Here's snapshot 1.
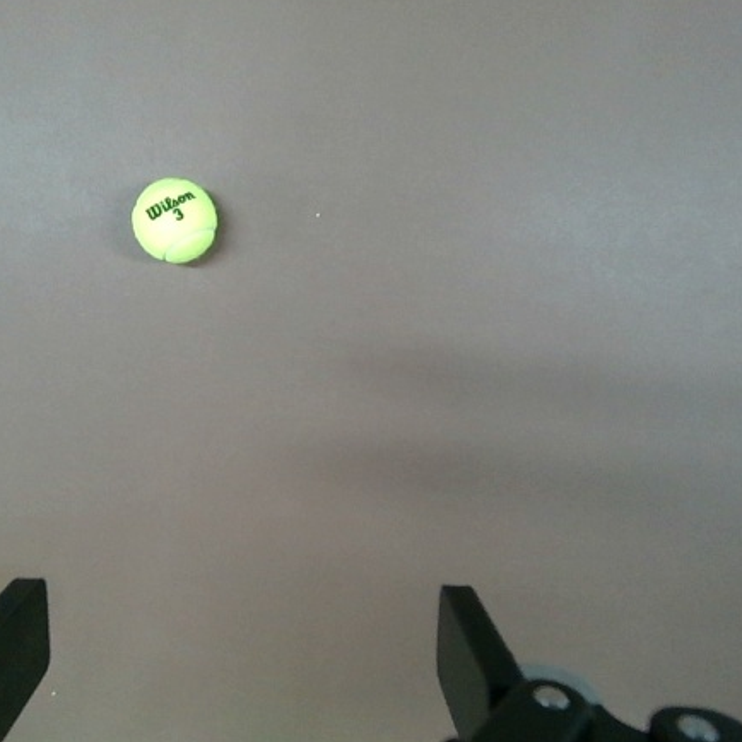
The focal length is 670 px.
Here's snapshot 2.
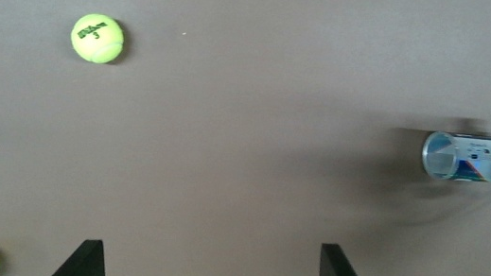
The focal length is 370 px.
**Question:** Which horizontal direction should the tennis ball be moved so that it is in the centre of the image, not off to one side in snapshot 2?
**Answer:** Right.

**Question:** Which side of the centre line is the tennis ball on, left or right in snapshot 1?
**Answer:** Left.

